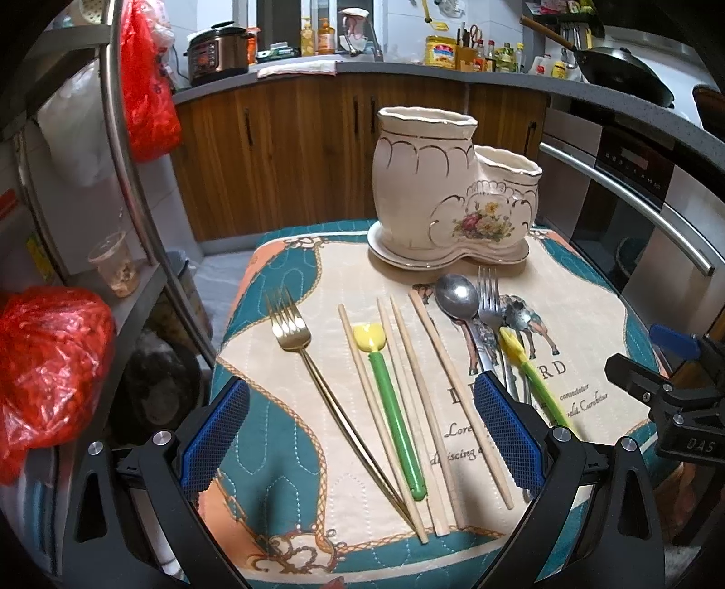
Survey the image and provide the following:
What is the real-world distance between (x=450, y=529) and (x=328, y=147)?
1.102 metres

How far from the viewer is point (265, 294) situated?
0.810 ft

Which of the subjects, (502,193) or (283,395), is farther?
(502,193)

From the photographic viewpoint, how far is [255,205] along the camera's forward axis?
106.4 centimetres

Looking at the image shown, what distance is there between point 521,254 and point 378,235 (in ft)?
0.521

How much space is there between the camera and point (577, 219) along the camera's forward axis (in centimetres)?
47.5

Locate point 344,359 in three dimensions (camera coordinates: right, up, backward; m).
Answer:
(-0.014, -0.044, -0.201)

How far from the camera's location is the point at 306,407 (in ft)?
0.562

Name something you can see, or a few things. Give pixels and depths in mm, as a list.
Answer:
- gold fork (317,385): 184 mm
- steel spoon (458,298): 233 mm
- yellow-green slotted utensil (534,375): 174 mm
- steel fork (489,298): 243 mm
- cream ceramic two-pot utensil holder (453,190): 201 mm
- green-handled yellow tulip utensil (390,408): 170 mm

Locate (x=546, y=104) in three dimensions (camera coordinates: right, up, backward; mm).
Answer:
(462, 493, -459)

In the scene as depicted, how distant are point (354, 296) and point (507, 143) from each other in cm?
78.4

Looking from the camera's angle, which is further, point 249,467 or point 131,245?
point 131,245

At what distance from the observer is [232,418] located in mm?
90

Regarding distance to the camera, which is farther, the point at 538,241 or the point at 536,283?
the point at 538,241

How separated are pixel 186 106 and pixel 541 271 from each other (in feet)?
3.921

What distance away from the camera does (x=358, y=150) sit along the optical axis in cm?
96.2

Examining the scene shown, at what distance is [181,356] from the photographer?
1.867 feet

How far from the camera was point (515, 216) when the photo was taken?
22.4cm
